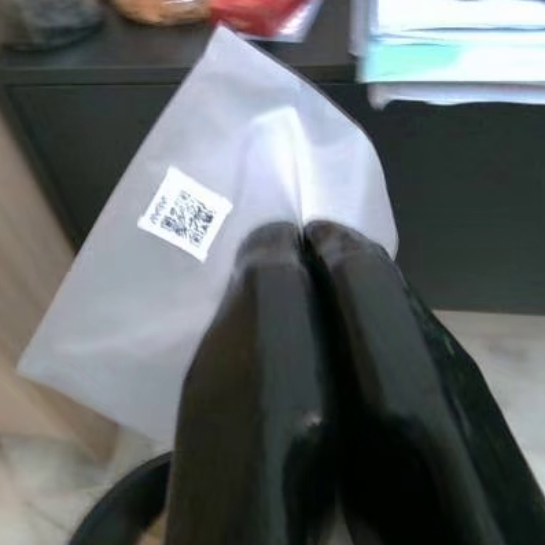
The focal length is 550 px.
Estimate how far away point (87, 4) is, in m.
0.51
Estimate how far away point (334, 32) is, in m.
0.48
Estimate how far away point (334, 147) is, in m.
0.12
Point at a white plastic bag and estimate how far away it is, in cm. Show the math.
Location: (207, 264)
Endpoints: (122, 425), (330, 103)
Span in the image = √((330 - 122)² + (425 - 103)²) = 383 px
Actual span ≈ 8.3 cm
Depth = focal length · actual span / span in the image = 550 · 8.3 / 383 = 11.9 cm
